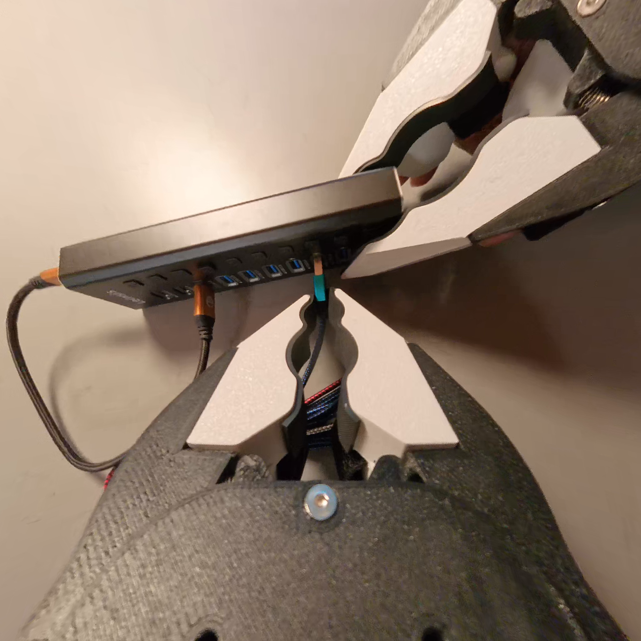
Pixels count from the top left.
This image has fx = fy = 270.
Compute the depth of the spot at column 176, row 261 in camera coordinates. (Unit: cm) 12.7 cm, roughly.
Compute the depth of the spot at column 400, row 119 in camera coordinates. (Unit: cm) 11.1 cm, roughly.
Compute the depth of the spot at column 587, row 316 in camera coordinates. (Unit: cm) 15.7 cm, roughly.
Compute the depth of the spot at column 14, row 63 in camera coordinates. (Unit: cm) 23.0 cm, roughly.
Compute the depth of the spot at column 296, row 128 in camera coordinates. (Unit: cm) 19.7 cm, roughly.
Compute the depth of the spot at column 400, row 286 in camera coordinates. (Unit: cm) 16.9 cm, roughly.
